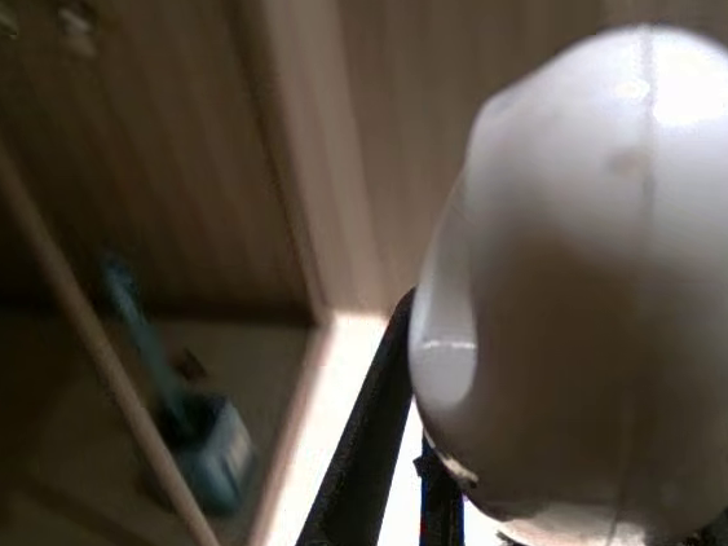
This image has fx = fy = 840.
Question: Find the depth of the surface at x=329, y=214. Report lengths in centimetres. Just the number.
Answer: 118.2

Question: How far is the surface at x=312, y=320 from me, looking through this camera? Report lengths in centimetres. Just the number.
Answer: 129.4

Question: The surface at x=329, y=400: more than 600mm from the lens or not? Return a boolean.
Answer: true

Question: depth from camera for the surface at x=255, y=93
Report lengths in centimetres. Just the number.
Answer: 103.4

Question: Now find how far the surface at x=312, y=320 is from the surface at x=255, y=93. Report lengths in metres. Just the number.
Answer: 0.386

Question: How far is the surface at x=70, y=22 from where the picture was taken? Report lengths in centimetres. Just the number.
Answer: 100.9

